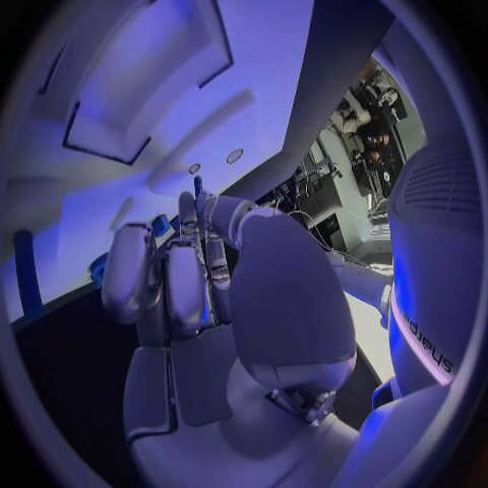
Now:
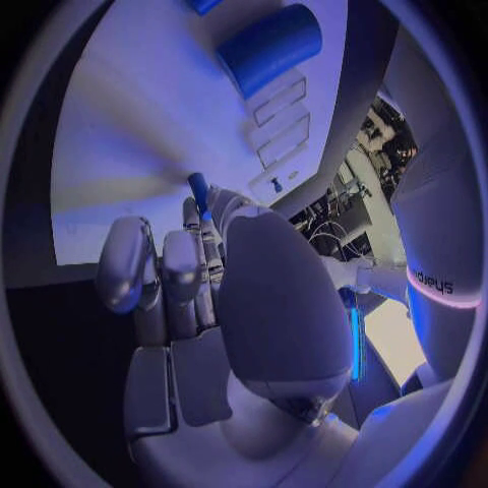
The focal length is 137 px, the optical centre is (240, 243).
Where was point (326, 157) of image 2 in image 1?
[294, 129]
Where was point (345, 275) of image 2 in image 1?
hidden
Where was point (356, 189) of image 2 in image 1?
[327, 170]
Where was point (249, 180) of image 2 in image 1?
[140, 181]
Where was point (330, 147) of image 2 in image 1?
[301, 115]
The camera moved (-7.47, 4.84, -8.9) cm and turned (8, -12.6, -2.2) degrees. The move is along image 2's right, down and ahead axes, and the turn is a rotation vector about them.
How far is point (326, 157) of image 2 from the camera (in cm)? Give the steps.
Same point in image 1: (294, 129)
Lens distortion: too large to triangulate
Depth by eye ≈ 25.9 cm
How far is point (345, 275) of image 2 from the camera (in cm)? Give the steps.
Same point in image 1: hidden, so can't triangulate
Depth by eye ≈ 40.3 cm
